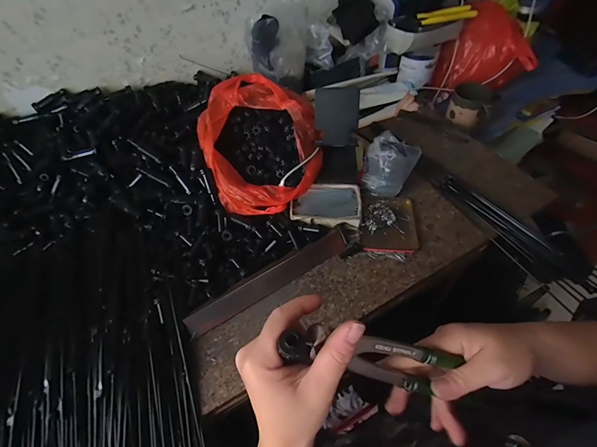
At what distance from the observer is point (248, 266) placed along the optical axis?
0.510m

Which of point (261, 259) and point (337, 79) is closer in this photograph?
point (261, 259)

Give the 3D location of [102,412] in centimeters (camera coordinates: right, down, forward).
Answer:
(-24.3, 23.5, 38.2)

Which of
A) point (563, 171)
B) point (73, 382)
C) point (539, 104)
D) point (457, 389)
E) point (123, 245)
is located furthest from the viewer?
point (563, 171)

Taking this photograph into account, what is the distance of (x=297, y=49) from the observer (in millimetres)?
694

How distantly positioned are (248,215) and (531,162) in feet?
4.270

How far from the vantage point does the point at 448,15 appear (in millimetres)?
729

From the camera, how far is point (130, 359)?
1.375 ft

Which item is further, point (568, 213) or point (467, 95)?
point (568, 213)

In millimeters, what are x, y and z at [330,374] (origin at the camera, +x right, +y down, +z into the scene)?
(22, 103, 210)

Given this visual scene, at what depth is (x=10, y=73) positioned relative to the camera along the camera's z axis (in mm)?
579

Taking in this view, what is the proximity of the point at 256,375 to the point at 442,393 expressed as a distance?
153mm

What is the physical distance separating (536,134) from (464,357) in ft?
3.261

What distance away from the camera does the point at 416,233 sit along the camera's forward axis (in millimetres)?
557

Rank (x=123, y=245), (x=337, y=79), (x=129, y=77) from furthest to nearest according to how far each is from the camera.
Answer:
(x=337, y=79)
(x=129, y=77)
(x=123, y=245)

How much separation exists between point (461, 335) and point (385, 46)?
710 millimetres

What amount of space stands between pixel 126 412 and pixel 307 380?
1.028ft

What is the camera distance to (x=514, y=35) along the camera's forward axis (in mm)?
762

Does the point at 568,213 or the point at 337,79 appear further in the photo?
the point at 568,213

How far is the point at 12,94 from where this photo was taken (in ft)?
1.970

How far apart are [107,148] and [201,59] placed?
0.999ft

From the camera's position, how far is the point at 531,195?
1.990 feet

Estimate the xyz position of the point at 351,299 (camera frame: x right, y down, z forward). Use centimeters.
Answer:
(8.4, 12.1, 49.1)
